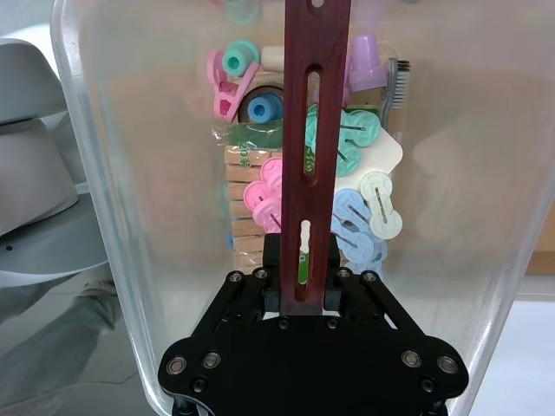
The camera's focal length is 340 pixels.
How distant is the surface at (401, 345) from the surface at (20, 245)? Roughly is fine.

Approximately 0.43 m.

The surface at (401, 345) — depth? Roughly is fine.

I'd estimate 0.11 m.

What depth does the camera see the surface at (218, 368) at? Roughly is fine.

The depth is 0.11 m.

